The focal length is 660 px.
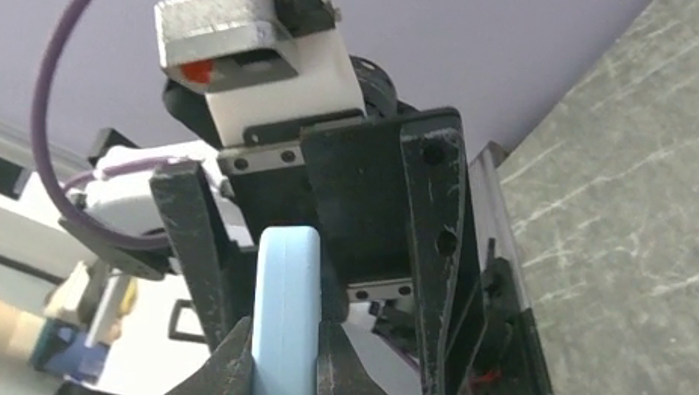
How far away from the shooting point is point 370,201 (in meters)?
0.263

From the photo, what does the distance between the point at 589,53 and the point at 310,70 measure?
61.5 cm

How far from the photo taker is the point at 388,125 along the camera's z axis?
24.2cm

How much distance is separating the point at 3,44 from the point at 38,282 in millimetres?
2814

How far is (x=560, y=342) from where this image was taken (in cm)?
58.6

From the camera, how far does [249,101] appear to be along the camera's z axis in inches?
9.93

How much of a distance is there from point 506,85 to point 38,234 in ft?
9.718

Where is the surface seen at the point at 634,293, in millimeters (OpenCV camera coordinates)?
(231, 78, 537)

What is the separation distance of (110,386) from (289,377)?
9.152 feet

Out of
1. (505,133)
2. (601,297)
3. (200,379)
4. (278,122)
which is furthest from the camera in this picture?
(505,133)

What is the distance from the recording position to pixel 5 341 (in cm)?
272.0

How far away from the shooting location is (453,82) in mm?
799

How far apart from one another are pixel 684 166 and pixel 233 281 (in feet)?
1.456

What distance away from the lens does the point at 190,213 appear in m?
0.250

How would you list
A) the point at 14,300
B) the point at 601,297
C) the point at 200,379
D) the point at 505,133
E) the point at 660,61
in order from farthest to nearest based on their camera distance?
the point at 14,300 → the point at 505,133 → the point at 660,61 → the point at 601,297 → the point at 200,379

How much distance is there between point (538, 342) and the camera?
61.3 centimetres

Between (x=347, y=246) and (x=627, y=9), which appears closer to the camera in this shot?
(x=347, y=246)

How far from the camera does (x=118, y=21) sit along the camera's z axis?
0.749m

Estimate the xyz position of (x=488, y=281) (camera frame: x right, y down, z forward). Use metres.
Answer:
(0.146, 0.090, 0.699)

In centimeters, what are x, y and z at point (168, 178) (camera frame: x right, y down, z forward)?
(-6.9, -0.7, 24.8)

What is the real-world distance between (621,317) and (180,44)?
0.449 meters

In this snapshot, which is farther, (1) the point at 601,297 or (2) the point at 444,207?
(1) the point at 601,297

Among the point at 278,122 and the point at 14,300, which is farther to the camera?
the point at 14,300
